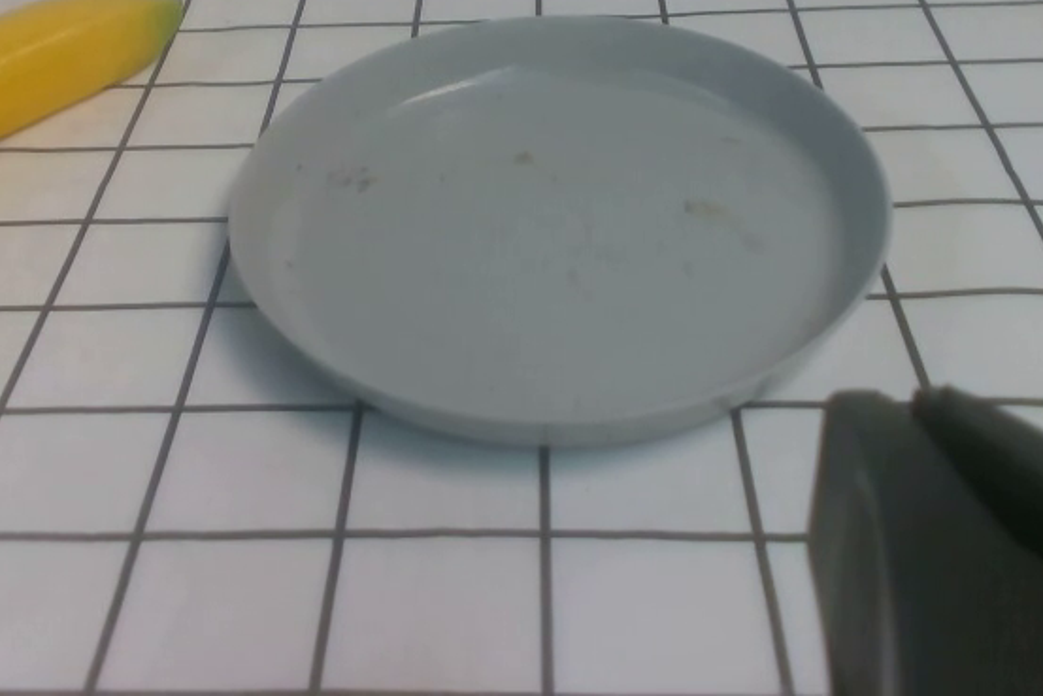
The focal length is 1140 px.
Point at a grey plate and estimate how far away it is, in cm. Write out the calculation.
Position in the image: (544, 229)
Opposite edges: (230, 221), (884, 241)
Span in pixels = sqrt((884 - 230)**2 + (241 - 221)**2) = 654 px
Real span ~ 18.3 cm
Distance from the camera = focal length * real span / span in pixels = 1140 * 18.3 / 654 = 31.9 cm
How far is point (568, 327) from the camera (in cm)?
31.3
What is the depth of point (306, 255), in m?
0.34
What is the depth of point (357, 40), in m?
0.44
